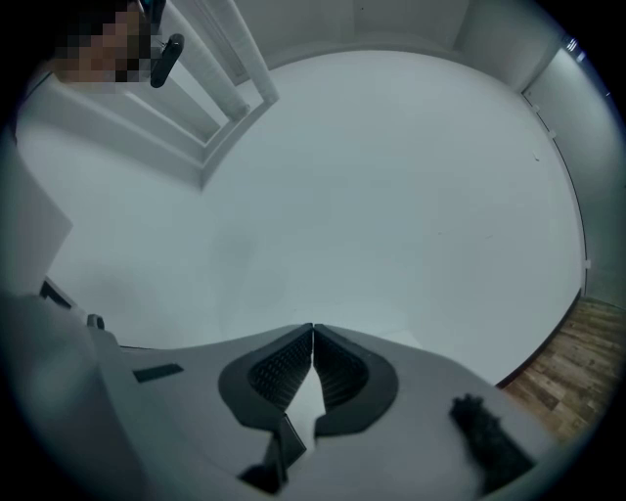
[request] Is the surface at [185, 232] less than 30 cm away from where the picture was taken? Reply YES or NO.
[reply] NO
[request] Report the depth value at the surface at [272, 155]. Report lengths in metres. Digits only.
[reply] 0.595
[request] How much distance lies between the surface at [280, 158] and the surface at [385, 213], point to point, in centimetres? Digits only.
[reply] 50.1
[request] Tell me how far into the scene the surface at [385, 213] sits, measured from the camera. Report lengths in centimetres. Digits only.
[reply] 49.2
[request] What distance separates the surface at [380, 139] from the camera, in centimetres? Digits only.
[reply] 50.5
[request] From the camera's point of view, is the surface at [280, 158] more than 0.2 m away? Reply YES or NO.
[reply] YES
